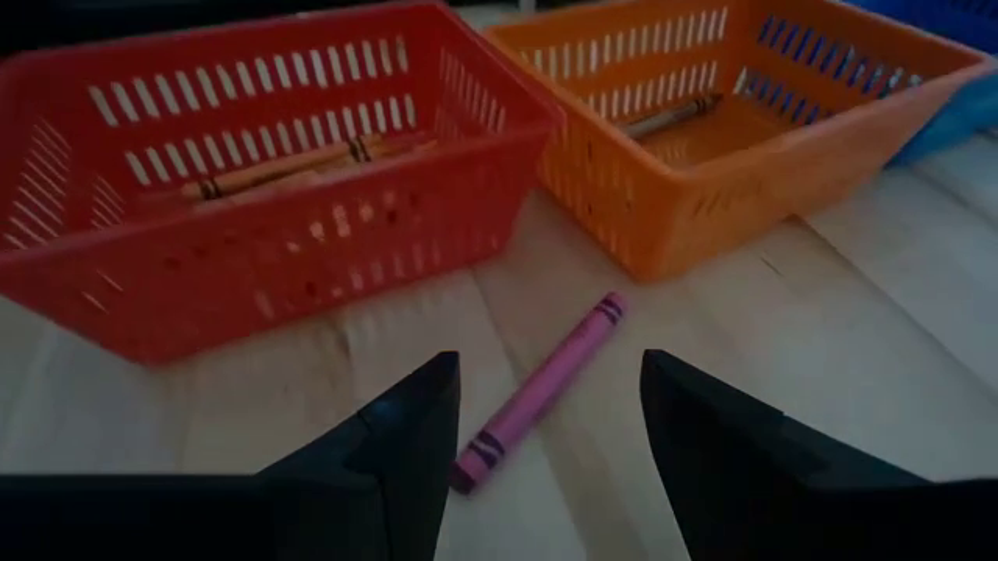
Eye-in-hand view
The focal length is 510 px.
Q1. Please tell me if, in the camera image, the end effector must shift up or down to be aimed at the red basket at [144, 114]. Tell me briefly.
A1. Needs to go up.

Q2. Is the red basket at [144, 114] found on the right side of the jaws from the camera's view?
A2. No

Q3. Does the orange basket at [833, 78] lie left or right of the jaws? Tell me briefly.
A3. Right, judging by the image.

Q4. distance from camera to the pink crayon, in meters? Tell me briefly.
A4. About 0.140 m.

